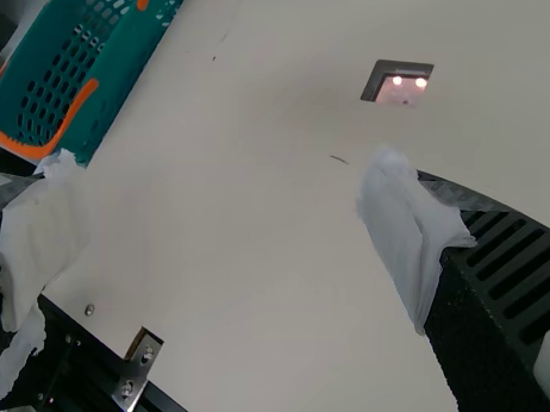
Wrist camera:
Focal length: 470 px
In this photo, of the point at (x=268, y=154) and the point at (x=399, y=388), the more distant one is the point at (x=268, y=154).
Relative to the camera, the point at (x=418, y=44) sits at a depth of 18.8 inches.
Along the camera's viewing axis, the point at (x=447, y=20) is 18.6 inches out.
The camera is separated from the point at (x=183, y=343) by 18.8 inches.
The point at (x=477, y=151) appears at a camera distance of 16.2 inches.
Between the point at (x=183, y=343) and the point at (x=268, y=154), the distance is 8.6 inches.
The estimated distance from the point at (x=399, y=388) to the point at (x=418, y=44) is 12.9 inches.
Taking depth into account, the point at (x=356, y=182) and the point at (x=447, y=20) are 7.6 inches apart.
